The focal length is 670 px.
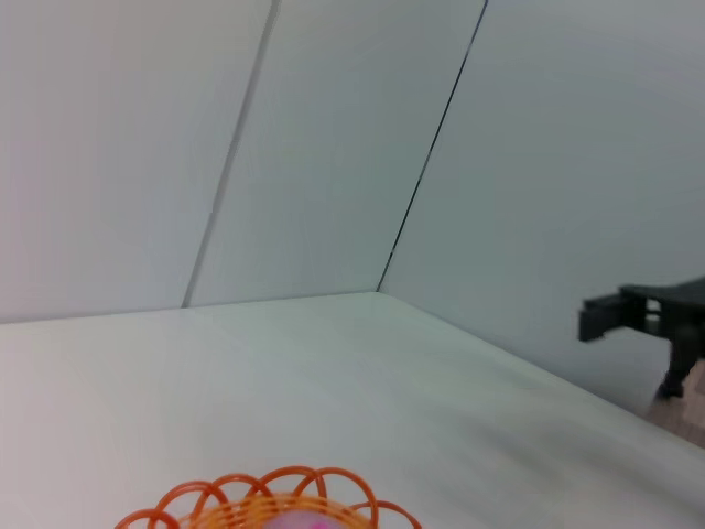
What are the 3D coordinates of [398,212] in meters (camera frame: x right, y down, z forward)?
(0.069, -0.072, 0.868)

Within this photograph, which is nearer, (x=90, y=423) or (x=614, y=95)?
(x=90, y=423)

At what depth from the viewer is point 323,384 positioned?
21.93 inches

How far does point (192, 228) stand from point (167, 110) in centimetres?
11.0

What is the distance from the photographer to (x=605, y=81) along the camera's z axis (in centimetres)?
77.3

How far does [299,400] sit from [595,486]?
0.833ft

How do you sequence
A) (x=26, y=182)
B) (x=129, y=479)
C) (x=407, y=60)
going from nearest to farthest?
(x=129, y=479) < (x=26, y=182) < (x=407, y=60)

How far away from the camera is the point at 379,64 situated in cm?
69.9

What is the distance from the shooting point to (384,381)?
609mm

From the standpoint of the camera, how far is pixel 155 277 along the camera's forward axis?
566 millimetres

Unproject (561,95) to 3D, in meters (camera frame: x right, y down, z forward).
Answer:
(0.254, -0.203, 0.797)

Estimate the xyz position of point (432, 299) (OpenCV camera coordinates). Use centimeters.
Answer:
(11.6, 4.2, 89.4)

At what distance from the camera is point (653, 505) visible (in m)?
0.554

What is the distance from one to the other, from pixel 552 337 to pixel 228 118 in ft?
1.599

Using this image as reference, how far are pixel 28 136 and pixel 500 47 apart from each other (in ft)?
1.931

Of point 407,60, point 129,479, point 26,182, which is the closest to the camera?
point 129,479

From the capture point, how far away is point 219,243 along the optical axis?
613mm

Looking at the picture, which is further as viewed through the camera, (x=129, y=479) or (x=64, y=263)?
(x=64, y=263)

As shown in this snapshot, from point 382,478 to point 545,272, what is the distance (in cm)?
45.7

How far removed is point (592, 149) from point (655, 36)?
0.135m

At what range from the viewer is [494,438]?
1.882 ft

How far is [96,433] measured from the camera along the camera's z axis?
0.381 m

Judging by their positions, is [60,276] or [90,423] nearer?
[90,423]
